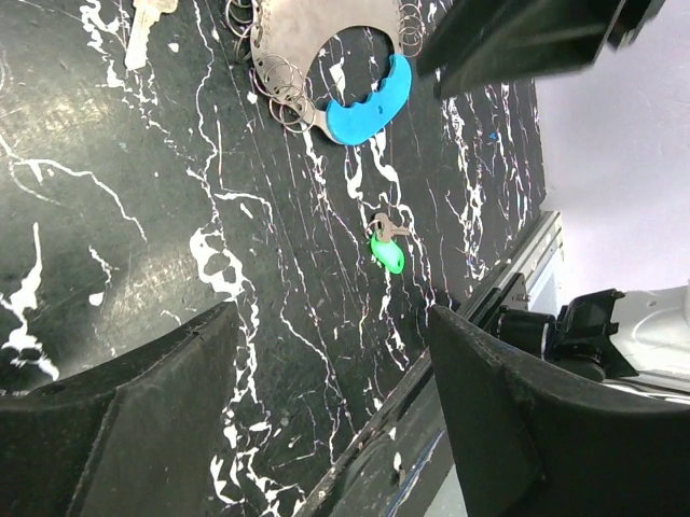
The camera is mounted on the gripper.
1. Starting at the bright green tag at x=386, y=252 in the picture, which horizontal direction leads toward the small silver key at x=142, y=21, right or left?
left
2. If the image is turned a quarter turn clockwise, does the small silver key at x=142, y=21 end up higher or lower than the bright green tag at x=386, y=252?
higher
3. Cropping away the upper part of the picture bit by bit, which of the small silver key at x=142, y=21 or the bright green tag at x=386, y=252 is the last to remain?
the bright green tag
